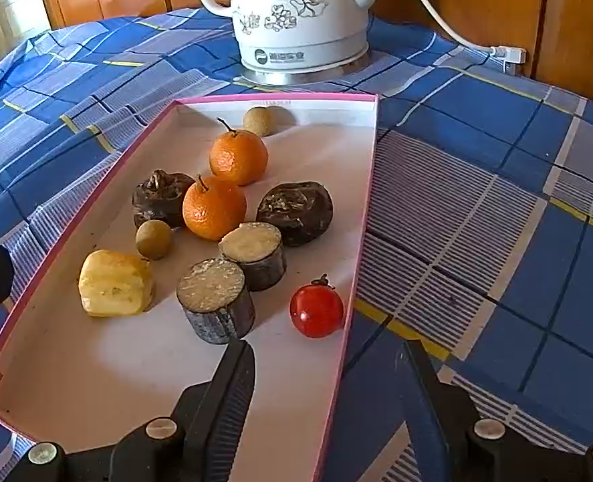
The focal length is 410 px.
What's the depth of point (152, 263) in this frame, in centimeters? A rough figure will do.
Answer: 25 centimeters
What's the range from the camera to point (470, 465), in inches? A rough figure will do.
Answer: 3 inches
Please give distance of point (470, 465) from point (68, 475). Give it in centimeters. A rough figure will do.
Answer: 8 centimeters
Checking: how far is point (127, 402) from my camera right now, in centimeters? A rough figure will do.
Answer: 19 centimeters
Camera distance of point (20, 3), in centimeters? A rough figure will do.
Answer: 292 centimeters
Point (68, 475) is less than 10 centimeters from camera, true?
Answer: yes
